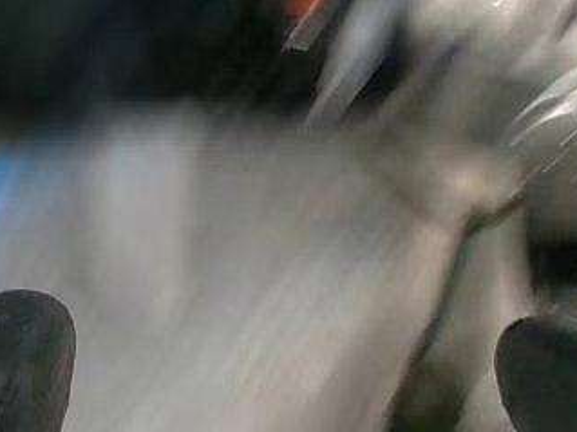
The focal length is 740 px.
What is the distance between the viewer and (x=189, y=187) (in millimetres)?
235

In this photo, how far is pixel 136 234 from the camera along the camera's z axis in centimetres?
21.8

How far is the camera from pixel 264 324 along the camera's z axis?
0.291 m

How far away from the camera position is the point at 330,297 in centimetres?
33.6

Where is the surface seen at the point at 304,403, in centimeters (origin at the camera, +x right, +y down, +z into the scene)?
(0.7, 8.7, 33.8)

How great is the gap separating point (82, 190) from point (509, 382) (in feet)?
0.444

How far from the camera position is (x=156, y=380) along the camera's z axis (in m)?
0.236

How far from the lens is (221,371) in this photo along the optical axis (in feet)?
0.882

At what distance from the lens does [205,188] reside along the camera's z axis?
24.3 centimetres

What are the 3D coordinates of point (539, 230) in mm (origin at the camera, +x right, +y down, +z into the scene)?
(107, 7, 326)

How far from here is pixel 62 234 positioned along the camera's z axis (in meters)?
0.197

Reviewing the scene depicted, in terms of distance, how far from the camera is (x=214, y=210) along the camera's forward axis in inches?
9.79

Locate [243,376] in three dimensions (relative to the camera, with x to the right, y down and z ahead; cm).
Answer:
(-1.8, 6.2, 28.3)
